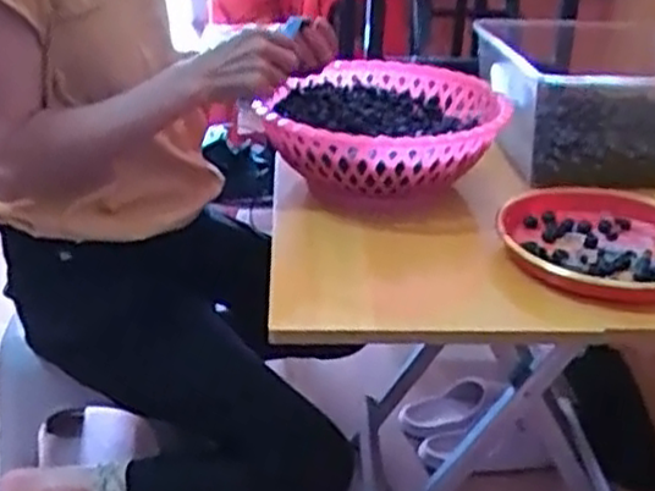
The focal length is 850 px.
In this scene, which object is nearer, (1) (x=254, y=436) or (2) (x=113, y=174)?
(2) (x=113, y=174)

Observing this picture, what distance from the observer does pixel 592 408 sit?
145.9 centimetres

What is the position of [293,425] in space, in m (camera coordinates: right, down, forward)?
(-0.041, 0.221, 1.049)

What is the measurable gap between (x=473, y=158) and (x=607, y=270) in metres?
0.205

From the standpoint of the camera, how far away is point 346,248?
96.3 cm

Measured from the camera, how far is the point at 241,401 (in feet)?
3.455

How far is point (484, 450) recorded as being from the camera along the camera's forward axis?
4.408 feet

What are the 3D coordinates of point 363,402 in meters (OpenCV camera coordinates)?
(0.057, 0.247, 1.340)

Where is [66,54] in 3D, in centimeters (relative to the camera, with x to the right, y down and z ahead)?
(-26.9, -19.7, 88.7)

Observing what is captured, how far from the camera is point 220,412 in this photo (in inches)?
41.48

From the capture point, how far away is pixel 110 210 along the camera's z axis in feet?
3.162

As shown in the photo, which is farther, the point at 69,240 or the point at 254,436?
the point at 254,436

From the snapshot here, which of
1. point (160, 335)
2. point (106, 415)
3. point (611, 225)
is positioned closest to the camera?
point (611, 225)

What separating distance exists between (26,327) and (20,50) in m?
0.376

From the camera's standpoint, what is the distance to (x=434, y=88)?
1112 mm

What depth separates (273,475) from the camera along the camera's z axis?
1.055 meters

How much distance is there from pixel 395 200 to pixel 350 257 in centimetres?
8.1

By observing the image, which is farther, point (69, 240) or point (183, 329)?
point (183, 329)

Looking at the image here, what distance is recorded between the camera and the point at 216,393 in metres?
1.049

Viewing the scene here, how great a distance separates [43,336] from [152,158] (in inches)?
10.09

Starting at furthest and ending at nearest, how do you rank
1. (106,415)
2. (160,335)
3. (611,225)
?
(106,415) → (160,335) → (611,225)

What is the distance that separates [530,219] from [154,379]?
1.589 feet
